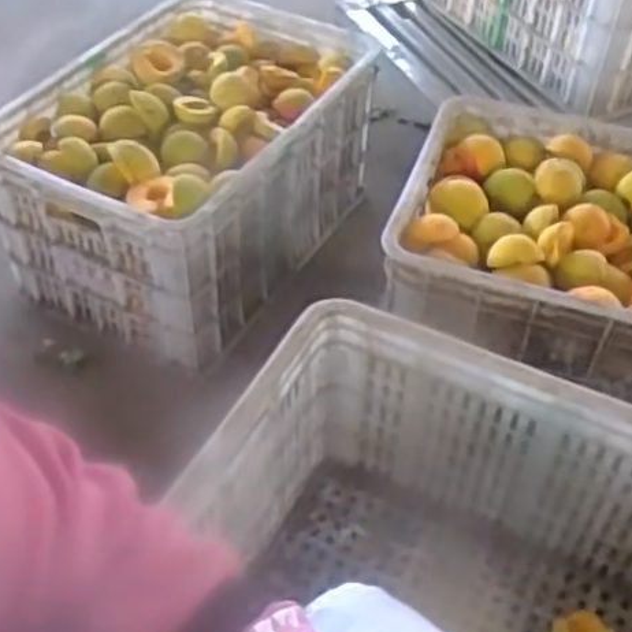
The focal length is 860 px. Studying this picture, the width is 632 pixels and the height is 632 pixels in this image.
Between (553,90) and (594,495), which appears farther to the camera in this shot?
(553,90)

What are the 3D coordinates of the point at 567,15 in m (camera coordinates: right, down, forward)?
(0.395, -0.473, 1.366)

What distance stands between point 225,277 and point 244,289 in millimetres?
66

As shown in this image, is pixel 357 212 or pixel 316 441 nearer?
pixel 316 441

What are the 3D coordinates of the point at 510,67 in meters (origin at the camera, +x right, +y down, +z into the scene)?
(0.322, -0.410, 1.432)

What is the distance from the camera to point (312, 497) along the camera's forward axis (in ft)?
3.490

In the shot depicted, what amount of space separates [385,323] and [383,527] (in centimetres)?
29.9

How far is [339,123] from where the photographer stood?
1.253m

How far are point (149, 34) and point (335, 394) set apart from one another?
64.4 centimetres

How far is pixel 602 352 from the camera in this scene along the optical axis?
3.145 feet

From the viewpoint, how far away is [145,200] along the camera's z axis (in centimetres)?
102.8

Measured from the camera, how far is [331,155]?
1272 millimetres

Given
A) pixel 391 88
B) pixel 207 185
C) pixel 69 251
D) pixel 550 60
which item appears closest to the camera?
pixel 207 185

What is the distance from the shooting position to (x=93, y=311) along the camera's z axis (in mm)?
1189

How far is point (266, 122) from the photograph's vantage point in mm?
1133

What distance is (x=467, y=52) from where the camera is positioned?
4.737 ft

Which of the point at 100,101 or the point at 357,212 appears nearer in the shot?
the point at 100,101

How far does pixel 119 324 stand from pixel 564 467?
61.5 centimetres

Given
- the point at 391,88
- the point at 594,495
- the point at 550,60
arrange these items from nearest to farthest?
the point at 594,495 < the point at 550,60 < the point at 391,88

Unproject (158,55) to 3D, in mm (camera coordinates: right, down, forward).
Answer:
(-213, -351, 1167)

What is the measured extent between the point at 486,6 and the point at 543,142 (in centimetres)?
54.3

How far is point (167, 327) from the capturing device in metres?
1.131

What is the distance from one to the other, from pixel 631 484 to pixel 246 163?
1.859 feet
